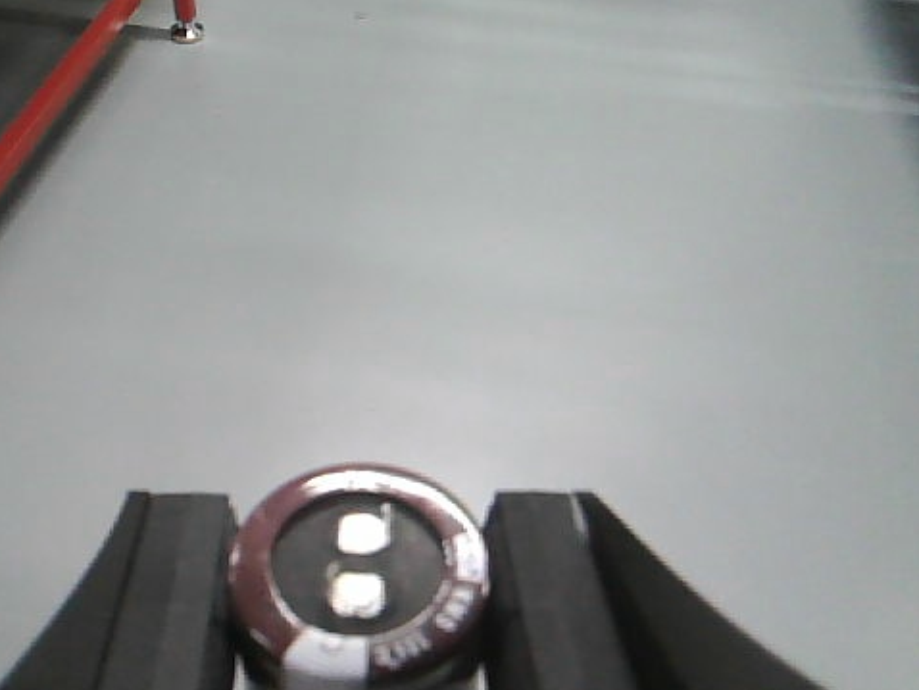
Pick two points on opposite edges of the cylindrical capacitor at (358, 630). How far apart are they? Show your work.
Actual size ~ 2.8 cm
Edge pixels: (241, 630), (477, 630)
Size in the image = 477 - 241 = 236 px
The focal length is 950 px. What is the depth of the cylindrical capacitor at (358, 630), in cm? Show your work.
Distance = focal length * actual size / size in the image = 950 * 2.8 / 236 = 11.3 cm
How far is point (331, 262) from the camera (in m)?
1.663
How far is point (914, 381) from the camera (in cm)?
149.5
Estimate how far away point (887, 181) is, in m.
1.816
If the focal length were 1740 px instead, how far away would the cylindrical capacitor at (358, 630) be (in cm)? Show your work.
Distance = focal length * actual size / size in the image = 1740 * 2.8 / 236 = 20.6 cm
